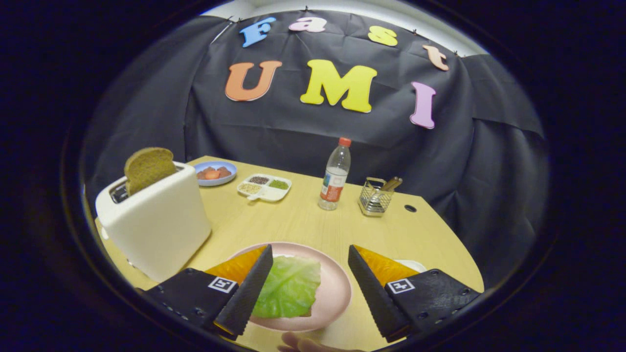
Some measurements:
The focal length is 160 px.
### camera to the pink plate located at column 337, row 288 distance pls
Around 19.4 cm

### Under 20 cm from the camera, the divided white tray located at column 264, row 187?
No

### what depth is the blue dish located at column 215, row 174 at
Around 49.6 cm

